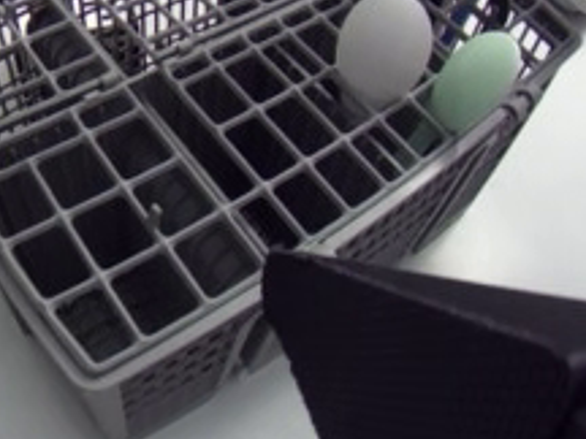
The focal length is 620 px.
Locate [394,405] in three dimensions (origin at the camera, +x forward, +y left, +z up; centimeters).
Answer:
(7.9, -1.5, -2.4)

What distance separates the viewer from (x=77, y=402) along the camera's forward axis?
23.4 cm

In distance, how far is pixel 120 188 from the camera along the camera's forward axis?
0.491 feet

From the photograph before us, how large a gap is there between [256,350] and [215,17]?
0.384 feet

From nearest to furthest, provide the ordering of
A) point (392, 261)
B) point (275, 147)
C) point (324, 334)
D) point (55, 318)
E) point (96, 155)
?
point (324, 334) → point (55, 318) → point (96, 155) → point (275, 147) → point (392, 261)

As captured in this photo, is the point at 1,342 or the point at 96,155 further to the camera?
the point at 1,342

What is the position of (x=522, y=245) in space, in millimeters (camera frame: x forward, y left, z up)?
(315, -124, -18)

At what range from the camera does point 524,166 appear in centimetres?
34.2

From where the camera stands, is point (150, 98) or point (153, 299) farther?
point (150, 98)

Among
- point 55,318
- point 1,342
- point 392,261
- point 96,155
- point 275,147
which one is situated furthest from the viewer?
point 392,261

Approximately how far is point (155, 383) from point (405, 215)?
9.5 centimetres

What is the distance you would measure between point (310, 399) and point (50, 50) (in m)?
0.136

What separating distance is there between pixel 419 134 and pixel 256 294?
0.074 meters

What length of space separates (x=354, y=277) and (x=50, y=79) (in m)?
0.118

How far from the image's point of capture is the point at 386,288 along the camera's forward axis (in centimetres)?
8.2

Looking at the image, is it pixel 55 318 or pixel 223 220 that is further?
pixel 223 220

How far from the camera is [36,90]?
0.163 meters

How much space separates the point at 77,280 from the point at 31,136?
4.2cm

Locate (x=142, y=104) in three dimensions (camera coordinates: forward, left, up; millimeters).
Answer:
(168, 42, 33)

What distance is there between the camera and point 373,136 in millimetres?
179

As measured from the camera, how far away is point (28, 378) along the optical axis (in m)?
0.234

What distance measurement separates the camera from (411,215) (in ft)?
0.692

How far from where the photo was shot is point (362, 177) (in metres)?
0.172
